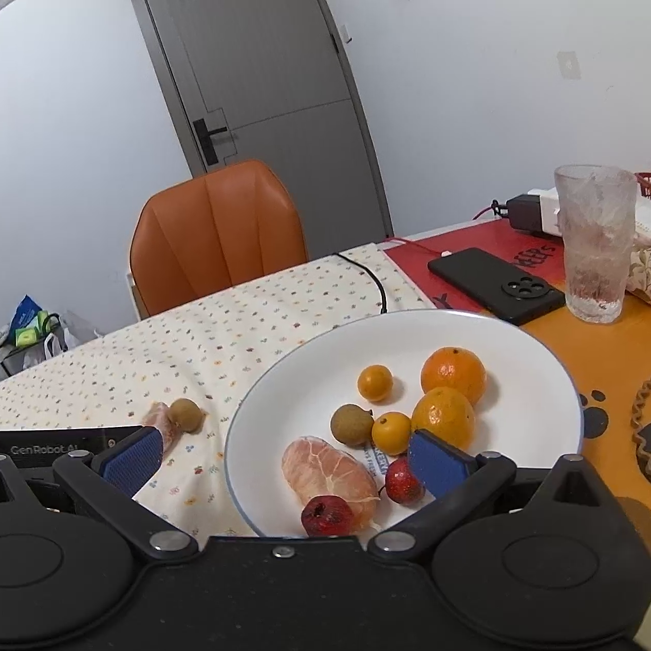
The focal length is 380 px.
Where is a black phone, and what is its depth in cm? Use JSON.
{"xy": [497, 285], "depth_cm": 33.4}
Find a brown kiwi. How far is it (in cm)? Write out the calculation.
Location: (350, 424)
Edge pixels: (330, 422), (371, 428)
Apparent span = √((371 − 330)² + (428 − 422)²) = 41 px
Actual span ≈ 2.5 cm
Depth = focal length × actual span / apparent span = 380 × 2.5 / 41 = 23.2 cm
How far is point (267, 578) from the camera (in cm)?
4.9
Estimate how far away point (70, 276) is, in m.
1.843
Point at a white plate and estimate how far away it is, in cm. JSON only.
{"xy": [309, 360], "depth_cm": 28.4}
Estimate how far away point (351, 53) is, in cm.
139.7
